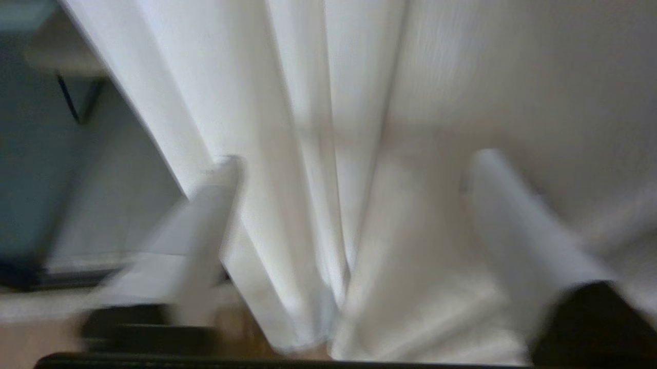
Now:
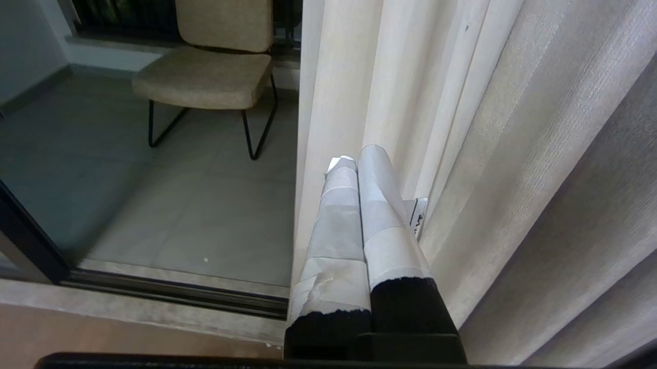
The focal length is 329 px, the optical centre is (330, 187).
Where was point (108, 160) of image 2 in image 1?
[35, 146]
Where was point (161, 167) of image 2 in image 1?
[98, 142]
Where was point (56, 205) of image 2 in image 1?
out of view
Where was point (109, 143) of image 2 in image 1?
[30, 125]
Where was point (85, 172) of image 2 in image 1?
[14, 165]
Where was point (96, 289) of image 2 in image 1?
[69, 287]
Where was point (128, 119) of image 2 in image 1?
[42, 91]
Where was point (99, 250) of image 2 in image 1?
[61, 245]
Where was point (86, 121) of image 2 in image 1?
out of view
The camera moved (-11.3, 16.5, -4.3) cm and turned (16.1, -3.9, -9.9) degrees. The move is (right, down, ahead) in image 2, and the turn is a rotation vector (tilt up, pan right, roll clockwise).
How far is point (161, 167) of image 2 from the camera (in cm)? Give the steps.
Match in image 1: (98, 142)
Lens distortion: small
Without the rotation = (98, 142) rotated by (-16.1, 3.9, 9.9) degrees = (136, 199)
Shift in y = 199 - 167 = 32 px
Pixels from centre = 199 - 187 = 12 px
Depth = (focal length × move down - pixels from centre × move ahead) / shift = (329 × 16.5 - 12 × (-4.3)) / 32 = (5428.5 - (-51.6)) / 32 = 5480.1 / 32 = 171.3 cm
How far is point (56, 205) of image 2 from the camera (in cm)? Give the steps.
Match in image 1: out of view, so can't triangulate
Depth ≈ 148.3 cm
